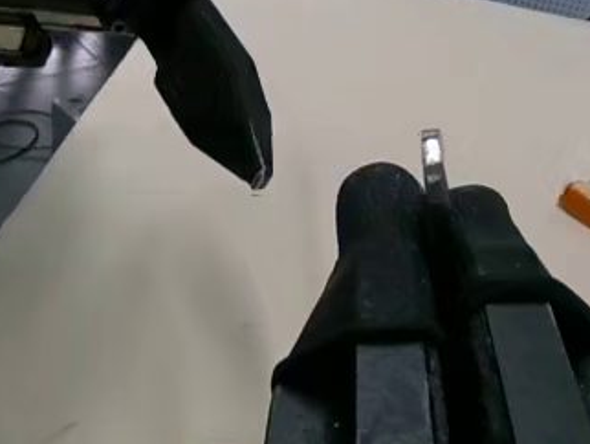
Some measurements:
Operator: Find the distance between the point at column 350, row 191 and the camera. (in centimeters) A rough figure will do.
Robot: 10 centimeters
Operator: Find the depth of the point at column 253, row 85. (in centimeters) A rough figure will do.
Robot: 18 centimeters
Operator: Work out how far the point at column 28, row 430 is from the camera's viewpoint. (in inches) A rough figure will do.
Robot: 8 inches
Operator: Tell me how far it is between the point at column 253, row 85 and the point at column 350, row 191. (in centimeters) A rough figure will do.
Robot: 9 centimeters
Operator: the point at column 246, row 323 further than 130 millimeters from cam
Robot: yes
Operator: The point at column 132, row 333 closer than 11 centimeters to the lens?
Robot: no
